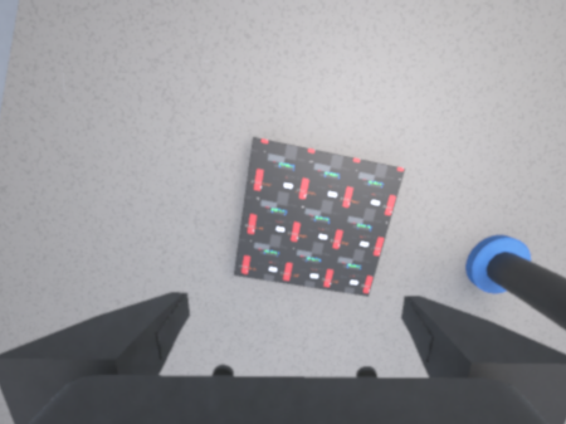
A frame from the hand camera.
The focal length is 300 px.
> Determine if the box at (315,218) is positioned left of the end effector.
no
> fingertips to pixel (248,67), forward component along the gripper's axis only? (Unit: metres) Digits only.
0.310
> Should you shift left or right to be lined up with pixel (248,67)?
left
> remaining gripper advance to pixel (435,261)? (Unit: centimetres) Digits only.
31.1
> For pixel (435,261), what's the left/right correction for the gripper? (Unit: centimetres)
right: 20.9
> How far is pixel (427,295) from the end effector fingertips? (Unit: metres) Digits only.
0.407
